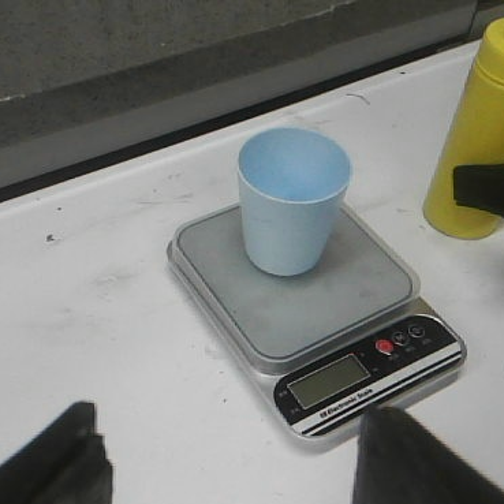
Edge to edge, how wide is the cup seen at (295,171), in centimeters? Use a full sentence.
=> The span of the cup seen at (295,171) from edge to edge is 6 cm.
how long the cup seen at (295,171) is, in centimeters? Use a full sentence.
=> The actual length of the cup seen at (295,171) is close to 10 cm.
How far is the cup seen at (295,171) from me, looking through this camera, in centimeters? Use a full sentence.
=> The z-distance from the camera to the cup seen at (295,171) is 47 cm.
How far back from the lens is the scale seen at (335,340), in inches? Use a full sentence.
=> In this image, the depth of the scale seen at (335,340) is roughly 18 in.
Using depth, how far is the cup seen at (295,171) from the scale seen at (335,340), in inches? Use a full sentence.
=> The distance from the cup seen at (295,171) to the scale seen at (335,340) is 5 in.
